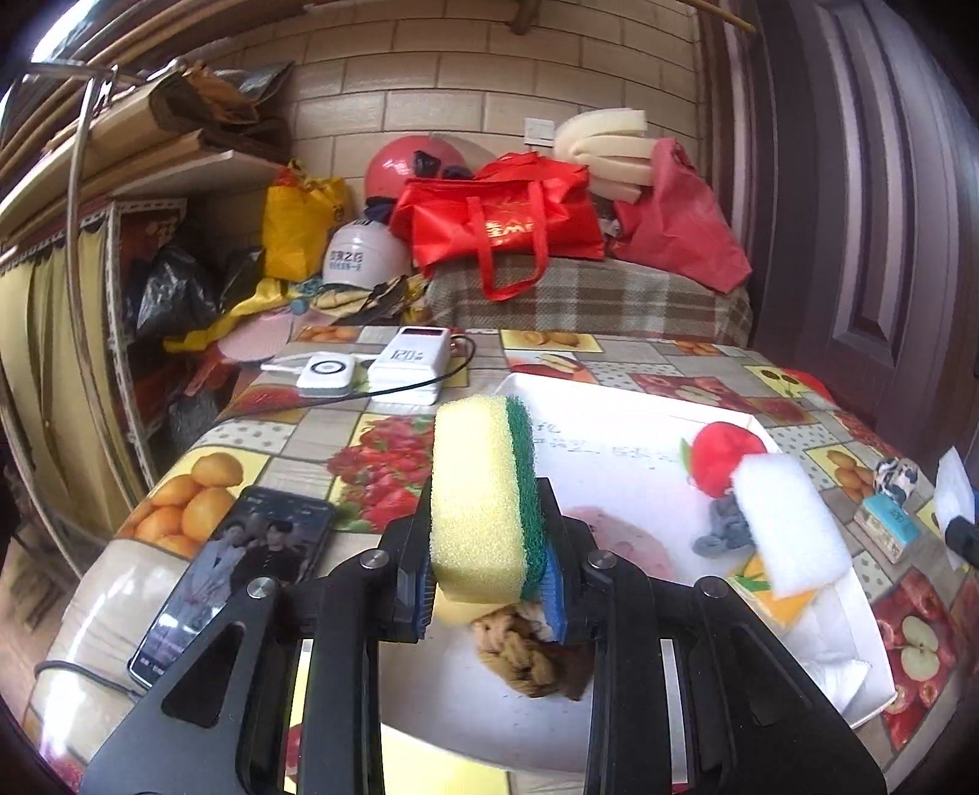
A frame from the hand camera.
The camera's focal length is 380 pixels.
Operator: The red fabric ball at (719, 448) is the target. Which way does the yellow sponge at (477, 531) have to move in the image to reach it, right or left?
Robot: right
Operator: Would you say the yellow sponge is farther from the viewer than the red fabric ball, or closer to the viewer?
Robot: closer
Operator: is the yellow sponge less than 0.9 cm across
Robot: no
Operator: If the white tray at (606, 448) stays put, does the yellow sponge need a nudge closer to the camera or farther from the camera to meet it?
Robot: farther
